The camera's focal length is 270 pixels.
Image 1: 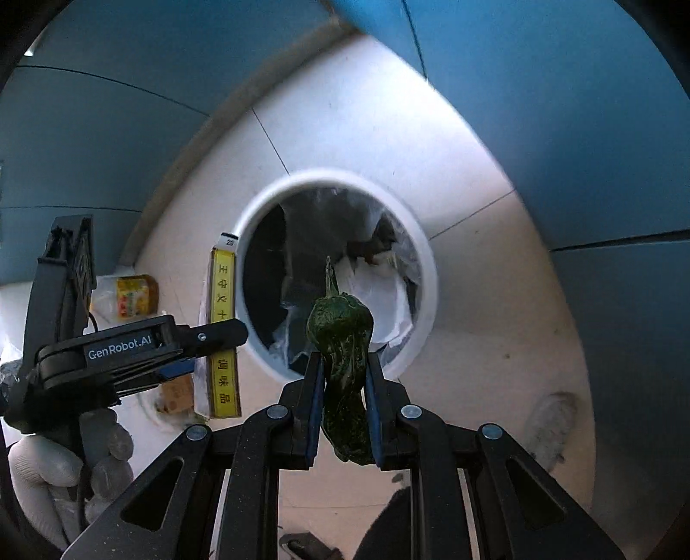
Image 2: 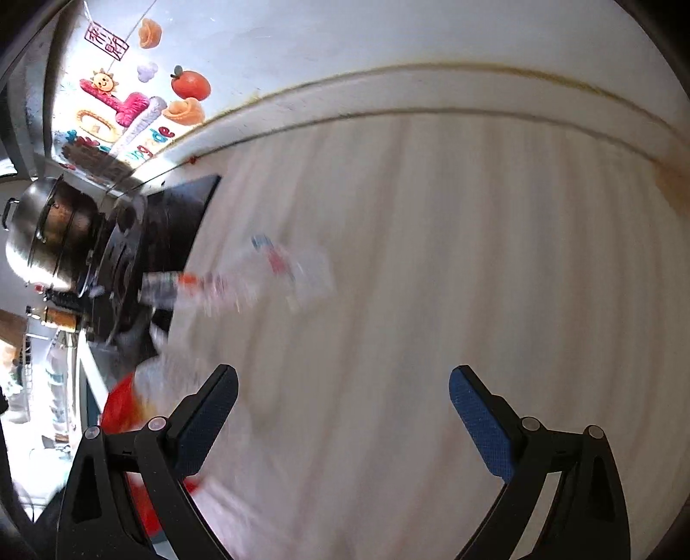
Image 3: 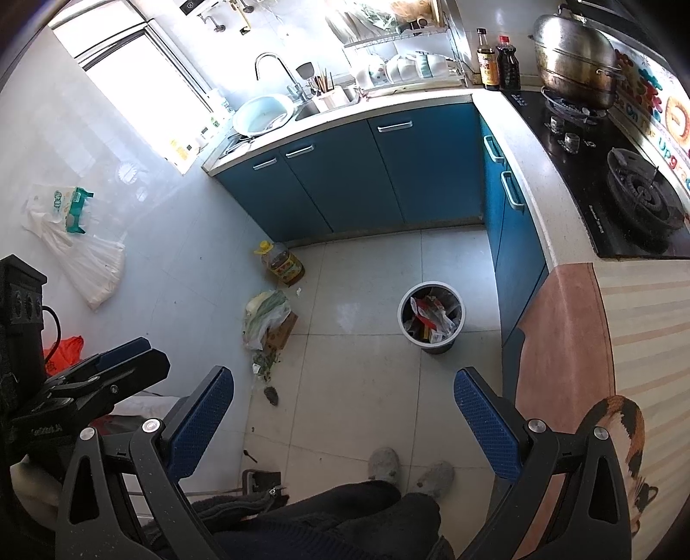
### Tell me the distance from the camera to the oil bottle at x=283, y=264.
Its depth is about 145.4 cm.

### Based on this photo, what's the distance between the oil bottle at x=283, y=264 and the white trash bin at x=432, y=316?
It comes to 86.9 cm.

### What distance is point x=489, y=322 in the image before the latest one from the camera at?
13.4 cm or so.

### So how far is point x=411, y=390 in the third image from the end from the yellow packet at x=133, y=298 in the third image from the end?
approx 93.2 cm

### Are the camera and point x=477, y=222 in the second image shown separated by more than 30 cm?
No

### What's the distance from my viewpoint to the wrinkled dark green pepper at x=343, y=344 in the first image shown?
It's roughly 11.0 cm from the lens.

